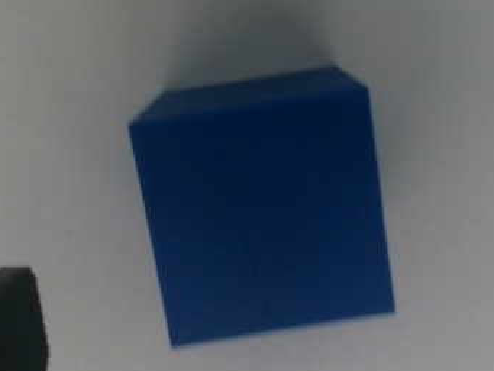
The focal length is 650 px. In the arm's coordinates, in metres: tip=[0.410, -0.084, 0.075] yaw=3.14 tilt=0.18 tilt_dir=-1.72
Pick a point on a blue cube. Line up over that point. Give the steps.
Blue cube: pixel (265, 216)
Where the gripper would land: (293, 260)
Error right in the picture ≈ -0.005 m
Error up in the picture ≈ 0.010 m
Picture right, in the arm's axes = (cos(yaw), sin(yaw)) = (cos(3.14), sin(3.14)) = (-1.000, 0.002)
Picture up, in the arm's axes = (-sin(yaw), cos(yaw)) = (-0.002, -1.000)
Move = error right × picture right + error up × picture up = -0.005 × (-1.000, 0.002) + 0.010 × (-0.002, -1.000) = (0.005, -0.010) m
Goal = tip + move = (0.410, -0.084) + (0.005, -0.010) = (0.415, -0.094) m
Length of the move = √(0.005² + (-0.010)²) = 0.011 m
Lined up before the move (within 0.02 m)? 0.011 < 0.02, so yes
